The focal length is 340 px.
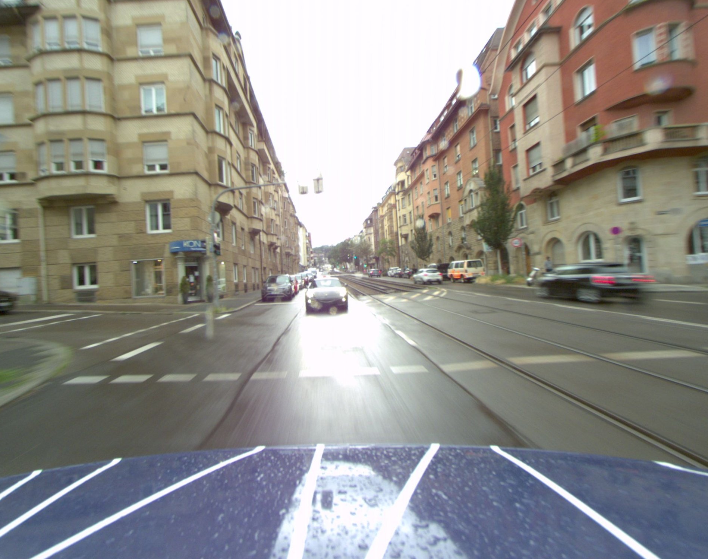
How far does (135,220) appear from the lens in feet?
56.0

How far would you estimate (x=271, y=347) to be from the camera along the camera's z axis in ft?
24.9

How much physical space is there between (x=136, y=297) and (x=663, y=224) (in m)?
28.5

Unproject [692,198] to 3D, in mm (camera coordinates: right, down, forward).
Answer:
(17636, -4304, 19780)

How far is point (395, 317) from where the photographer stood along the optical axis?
1205 centimetres

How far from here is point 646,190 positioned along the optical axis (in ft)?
64.7

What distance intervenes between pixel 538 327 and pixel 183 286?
15.7 meters

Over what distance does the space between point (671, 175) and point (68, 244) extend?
1272 inches

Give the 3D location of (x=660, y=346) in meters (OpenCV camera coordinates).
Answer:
(5.46, 1.20, 6.74)

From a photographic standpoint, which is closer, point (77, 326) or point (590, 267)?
point (77, 326)

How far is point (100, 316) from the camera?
13433 mm

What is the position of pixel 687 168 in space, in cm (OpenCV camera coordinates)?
(1740, -590, 1975)

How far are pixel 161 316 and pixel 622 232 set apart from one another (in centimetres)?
2091

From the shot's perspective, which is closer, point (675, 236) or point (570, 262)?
point (675, 236)

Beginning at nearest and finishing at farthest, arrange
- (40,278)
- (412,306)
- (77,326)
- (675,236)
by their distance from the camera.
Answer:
(77,326)
(412,306)
(40,278)
(675,236)

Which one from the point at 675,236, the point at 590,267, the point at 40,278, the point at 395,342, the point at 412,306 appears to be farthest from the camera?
the point at 590,267

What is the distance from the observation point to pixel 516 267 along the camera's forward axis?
1206 inches

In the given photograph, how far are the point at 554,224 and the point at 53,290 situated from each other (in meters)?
31.7

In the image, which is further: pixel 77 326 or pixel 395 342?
pixel 77 326

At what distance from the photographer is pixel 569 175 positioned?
22195 mm

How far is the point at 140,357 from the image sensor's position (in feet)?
22.3

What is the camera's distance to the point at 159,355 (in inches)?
274

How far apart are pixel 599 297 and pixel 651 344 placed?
5539 millimetres
